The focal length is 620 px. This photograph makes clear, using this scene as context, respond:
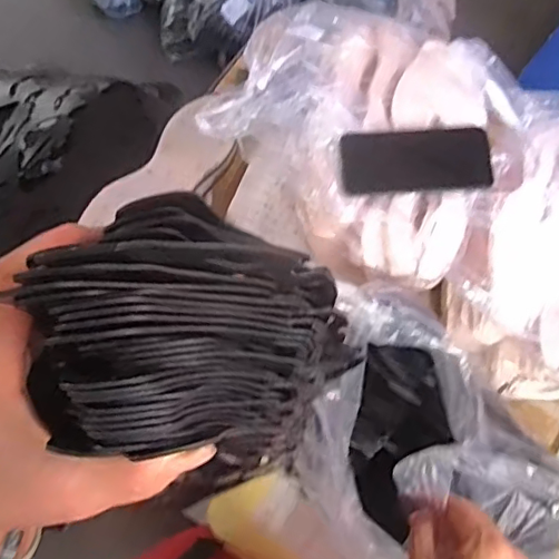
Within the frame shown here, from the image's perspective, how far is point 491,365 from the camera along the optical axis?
0.73 metres

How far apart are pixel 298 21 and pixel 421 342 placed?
40.6cm

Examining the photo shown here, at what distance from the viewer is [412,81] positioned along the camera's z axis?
2.369 feet

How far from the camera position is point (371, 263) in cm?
68.4

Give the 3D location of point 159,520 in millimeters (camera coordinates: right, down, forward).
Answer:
(-224, 453, 1179)

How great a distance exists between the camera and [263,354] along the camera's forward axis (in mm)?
262

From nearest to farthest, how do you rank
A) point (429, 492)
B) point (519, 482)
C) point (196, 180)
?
1. point (429, 492)
2. point (519, 482)
3. point (196, 180)

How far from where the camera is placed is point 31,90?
4.159 feet

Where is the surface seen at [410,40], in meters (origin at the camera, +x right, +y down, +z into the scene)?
(0.162, -0.296, 0.766)

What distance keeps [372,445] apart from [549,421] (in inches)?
8.98

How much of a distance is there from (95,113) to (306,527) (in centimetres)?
91.6

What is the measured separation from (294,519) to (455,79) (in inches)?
20.40

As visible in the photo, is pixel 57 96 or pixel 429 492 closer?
pixel 429 492

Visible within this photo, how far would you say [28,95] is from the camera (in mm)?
1267

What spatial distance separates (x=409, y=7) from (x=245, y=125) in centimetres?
113.5

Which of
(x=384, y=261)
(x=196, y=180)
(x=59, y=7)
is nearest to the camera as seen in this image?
(x=384, y=261)

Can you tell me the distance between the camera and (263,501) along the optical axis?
679 millimetres

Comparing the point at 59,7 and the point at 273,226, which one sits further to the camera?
the point at 59,7

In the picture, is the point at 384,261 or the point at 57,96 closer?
the point at 384,261

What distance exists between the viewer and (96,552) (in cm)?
116.2

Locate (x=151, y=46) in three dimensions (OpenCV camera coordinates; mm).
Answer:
(-361, -663, 1764)

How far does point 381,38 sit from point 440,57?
3.59 inches

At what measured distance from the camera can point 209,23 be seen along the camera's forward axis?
1.58m
